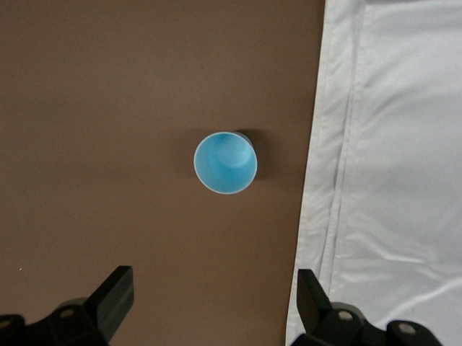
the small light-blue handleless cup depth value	413 mm
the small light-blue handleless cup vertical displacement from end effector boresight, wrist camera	69 mm up
